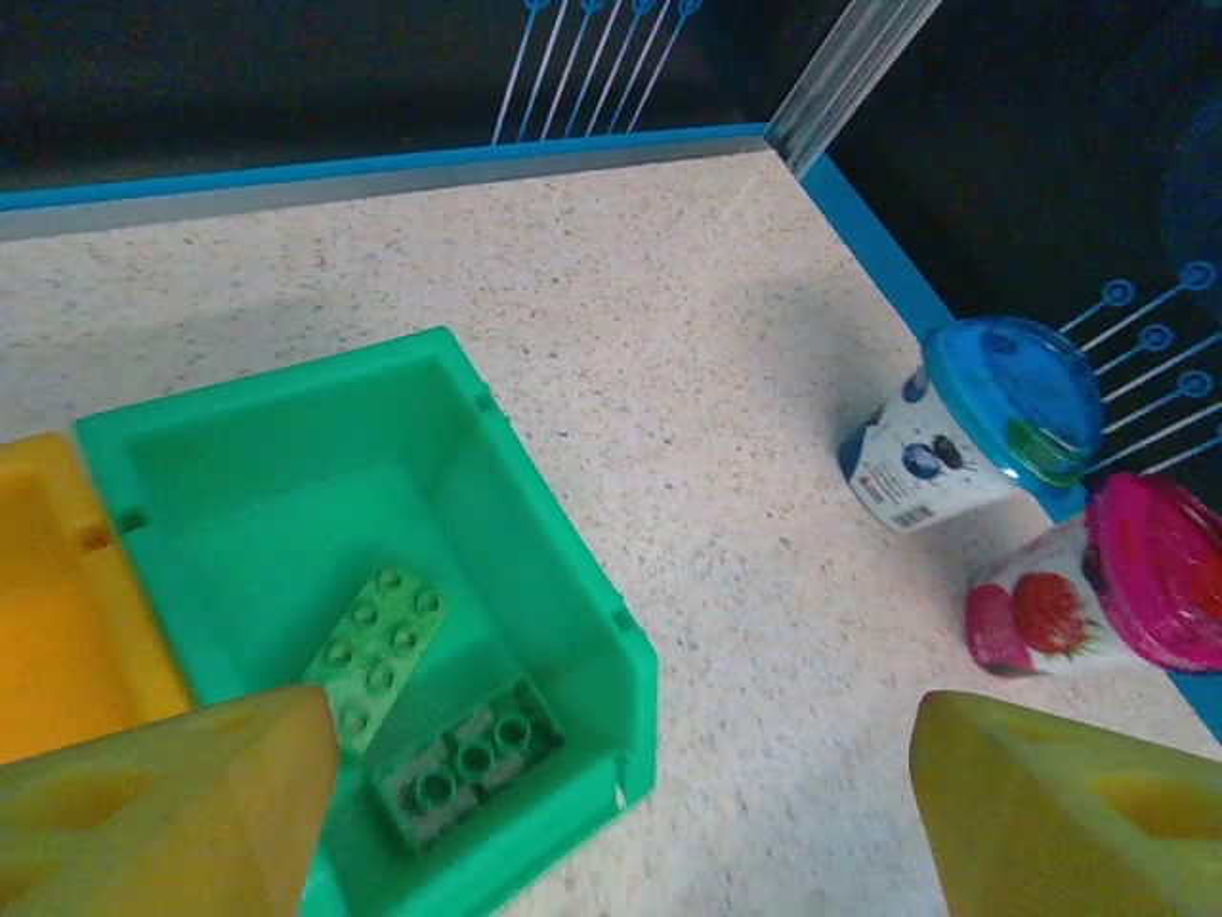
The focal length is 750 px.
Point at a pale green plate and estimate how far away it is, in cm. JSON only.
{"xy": [379, 652], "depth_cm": 26.1}
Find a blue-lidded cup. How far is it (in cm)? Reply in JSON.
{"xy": [974, 430], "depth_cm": 34.2}
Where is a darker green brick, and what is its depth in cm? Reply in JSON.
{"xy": [468, 757], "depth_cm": 26.0}
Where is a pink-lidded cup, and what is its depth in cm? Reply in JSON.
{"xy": [1098, 602], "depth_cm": 33.0}
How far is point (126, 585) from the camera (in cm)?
19.1
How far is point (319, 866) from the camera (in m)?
0.177
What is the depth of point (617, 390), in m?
0.393
